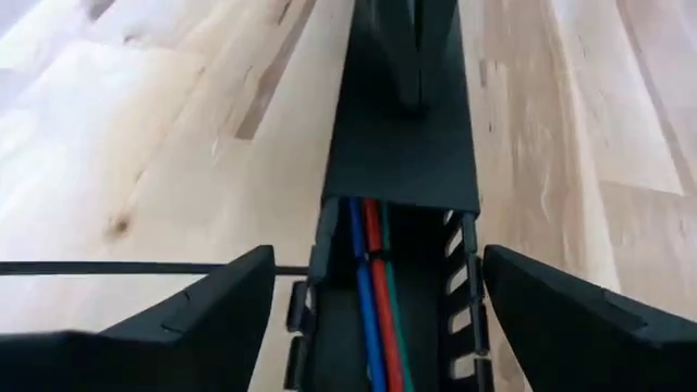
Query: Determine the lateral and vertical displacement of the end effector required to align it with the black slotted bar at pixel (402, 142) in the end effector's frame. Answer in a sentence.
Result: 0.009 m to the right and 0.031 m up should do it.
